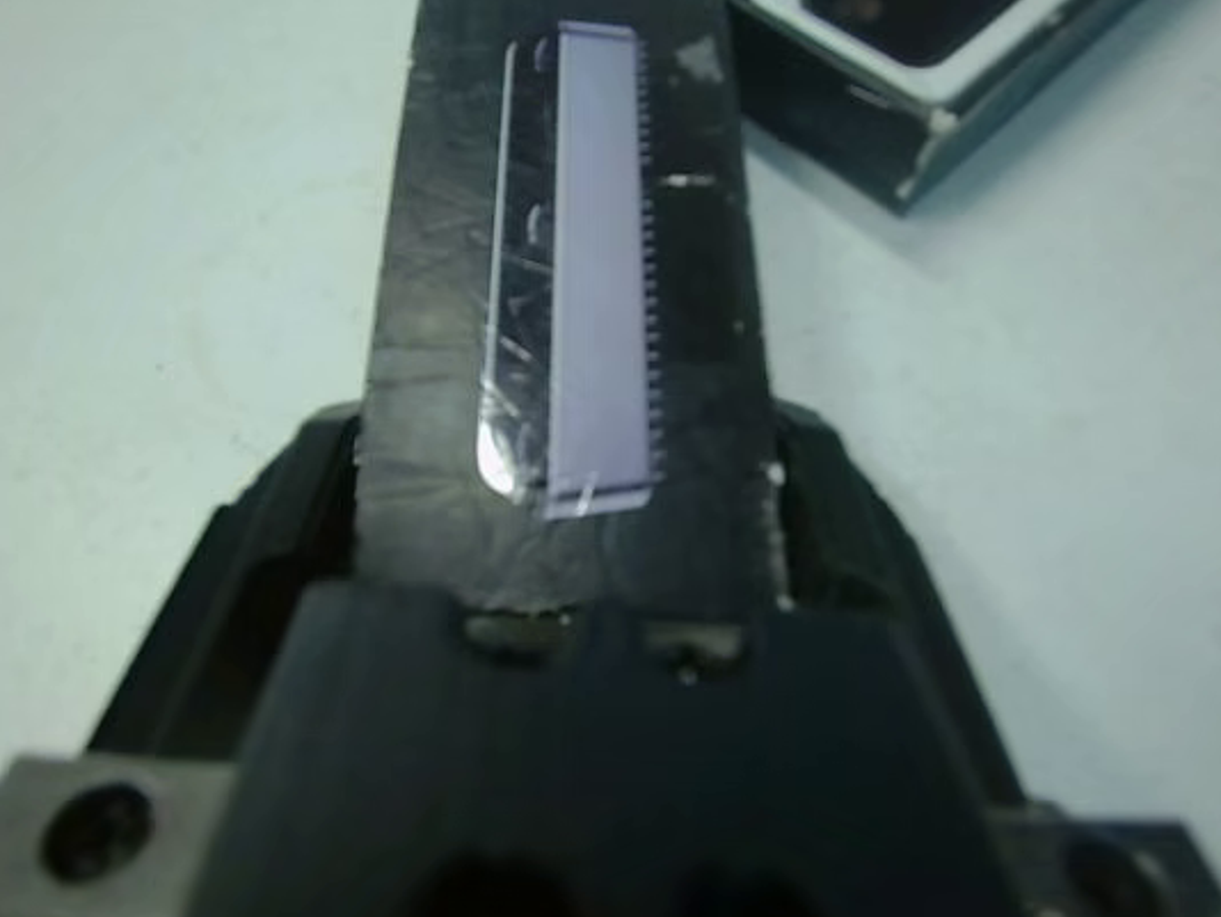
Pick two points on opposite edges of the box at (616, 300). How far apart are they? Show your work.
Real size ≈ 5.4 cm
Edge pixels: (380, 300), (755, 300)
Size in the image = 755 − 380 = 375 px
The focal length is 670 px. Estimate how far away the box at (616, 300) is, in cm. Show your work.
Depth = focal length × real size ÷ size in the image = 670 × 5.4 ÷ 375 = 9.6 cm
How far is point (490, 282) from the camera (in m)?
0.10
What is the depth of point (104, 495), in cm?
13.4
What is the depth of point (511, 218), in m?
0.10
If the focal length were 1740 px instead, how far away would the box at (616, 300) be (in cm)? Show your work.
Depth = focal length × real size ÷ size in the image = 1740 × 5.4 ÷ 375 = 25.1 cm
